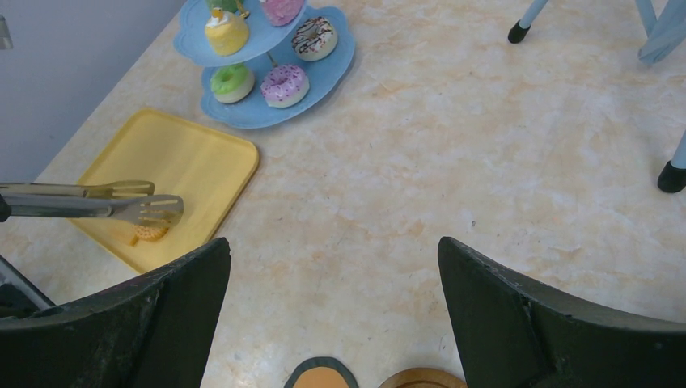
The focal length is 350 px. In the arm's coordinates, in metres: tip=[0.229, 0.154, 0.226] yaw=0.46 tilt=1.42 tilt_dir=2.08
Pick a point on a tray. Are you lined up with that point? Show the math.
Tray: at (198, 162)
Going straight down, the gripper lands at: (406, 332)
Gap right in the picture: about -0.280 m
Gap up in the picture: about 0.249 m
Picture right, in the arm's axes = (cos(yaw), sin(yaw)) = (cos(0.46), sin(0.46)) = (0.896, 0.444)
Picture up, in the arm's axes = (-sin(yaw), cos(yaw)) = (-0.444, 0.896)
Move = gap right * picture right + gap up * picture up = -0.280 * (0.896, 0.444) + 0.249 * (-0.444, 0.896) = (-0.361, 0.099) m
Target = tip + move = (0.229, 0.154) + (-0.361, 0.099) = (-0.132, 0.253) m
Length of the move = sqrt((-0.361)^2 + 0.099^2) = 0.374 m
Lined up (within 0.02 m)? 0.374 >= 0.02, so no
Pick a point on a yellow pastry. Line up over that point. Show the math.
Yellow pastry: at (227, 32)
Going straight down, the gripper lands at: (406, 332)
Gap right in the picture: about -0.172 m
Gap up in the picture: about 0.338 m
Picture right, in the arm's axes = (cos(yaw), sin(yaw)) = (cos(0.46), sin(0.46)) = (0.896, 0.444)
Picture up, in the arm's axes = (-sin(yaw), cos(yaw)) = (-0.444, 0.896)
Move = gap right * picture right + gap up * picture up = -0.172 * (0.896, 0.444) + 0.338 * (-0.444, 0.896) = (-0.304, 0.226) m
Target = tip + move = (0.229, 0.154) + (-0.304, 0.226) = (-0.075, 0.380) m
Length of the move = sqrt((-0.304)^2 + 0.226^2) = 0.379 m
Lined up before moving (within 0.02 m)? 0.379 >= 0.02, so no
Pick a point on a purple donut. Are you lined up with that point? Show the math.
Purple donut: at (284, 86)
Going straight down, the gripper lands at: (406, 332)
Gap right in the picture: about -0.133 m
Gap up in the picture: about 0.322 m
Picture right, in the arm's axes = (cos(yaw), sin(yaw)) = (cos(0.46), sin(0.46)) = (0.896, 0.444)
Picture up, in the arm's axes = (-sin(yaw), cos(yaw)) = (-0.444, 0.896)
Move = gap right * picture right + gap up * picture up = -0.133 * (0.896, 0.444) + 0.322 * (-0.444, 0.896) = (-0.262, 0.229) m
Target = tip + move = (0.229, 0.154) + (-0.262, 0.229) = (-0.033, 0.383) m
Length of the move = sqrt((-0.262)^2 + 0.229^2) = 0.348 m
Lined up (within 0.02 m)? 0.348 >= 0.02, so no
